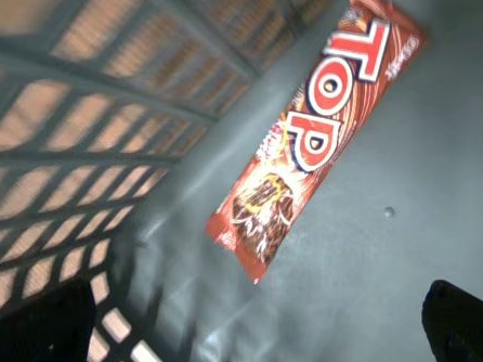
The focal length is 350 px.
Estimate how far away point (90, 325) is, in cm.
9.6
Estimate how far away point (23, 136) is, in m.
0.11
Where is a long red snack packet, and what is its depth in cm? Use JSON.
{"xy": [375, 43], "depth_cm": 19.4}
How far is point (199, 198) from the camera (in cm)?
24.1
